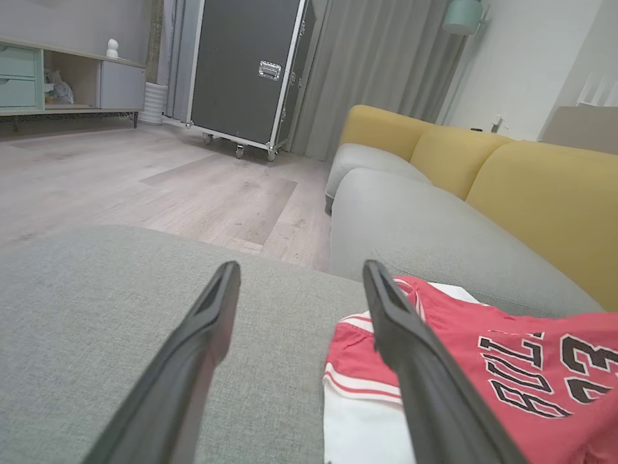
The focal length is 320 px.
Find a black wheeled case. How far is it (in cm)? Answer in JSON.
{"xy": [247, 64], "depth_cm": 226.8}
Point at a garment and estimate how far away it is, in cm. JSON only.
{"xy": [467, 316], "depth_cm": 37.3}
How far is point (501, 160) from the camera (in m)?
1.348
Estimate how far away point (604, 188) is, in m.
0.808
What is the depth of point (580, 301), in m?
0.651
